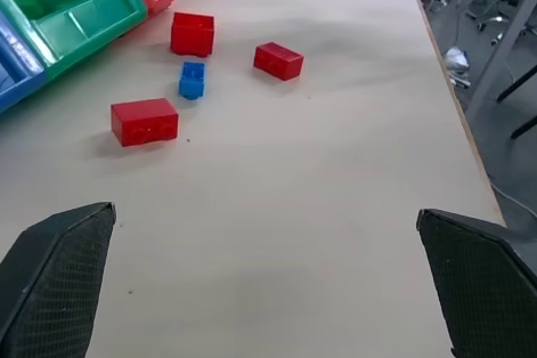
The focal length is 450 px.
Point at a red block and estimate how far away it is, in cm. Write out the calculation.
Location: (149, 121)
Endpoints: (111, 126), (178, 117)
Span in pixels = √((178 − 111)² + (126 − 117)²) = 68 px
Physical span ≈ 3.6 cm
Depth = focal length × physical span ÷ span in pixels = 450 × 3.6 ÷ 68 = 23.8 cm
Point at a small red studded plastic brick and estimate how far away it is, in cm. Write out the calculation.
Location: (193, 30)
Endpoints: (171, 32), (214, 37)
Span in pixels = √((214 − 171)² + (37 − 32)²) = 43 px
Physical span ≈ 3.2 cm
Depth = focal length × physical span ÷ span in pixels = 450 × 3.2 ÷ 43 = 33.5 cm
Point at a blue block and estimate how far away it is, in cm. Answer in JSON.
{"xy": [193, 70], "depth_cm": 29.4}
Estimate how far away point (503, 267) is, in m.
0.071
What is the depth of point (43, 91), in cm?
27.1
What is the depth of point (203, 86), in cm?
28.2
